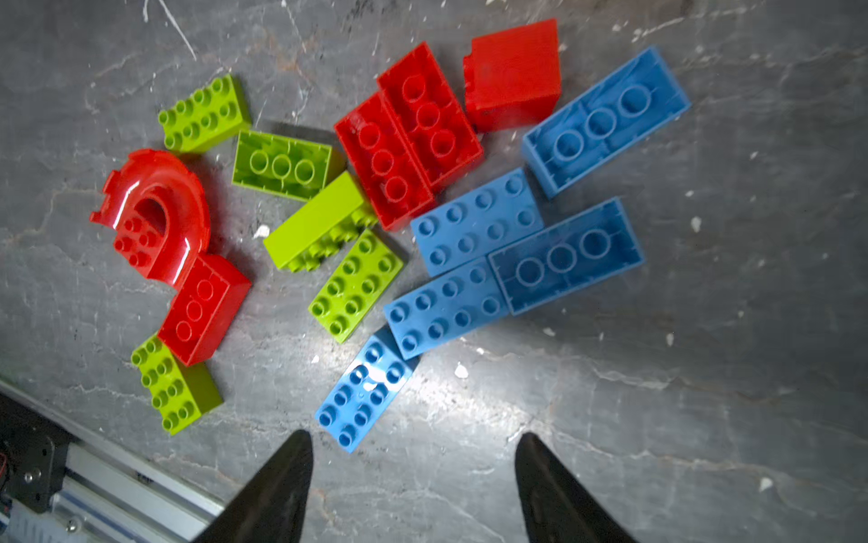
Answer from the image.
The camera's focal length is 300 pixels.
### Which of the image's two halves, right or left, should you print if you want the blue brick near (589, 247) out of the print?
Left.

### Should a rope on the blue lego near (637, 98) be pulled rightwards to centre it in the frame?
No.

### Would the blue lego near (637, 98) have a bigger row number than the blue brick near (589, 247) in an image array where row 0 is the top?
No.

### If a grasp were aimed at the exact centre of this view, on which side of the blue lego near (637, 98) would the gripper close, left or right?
Left.

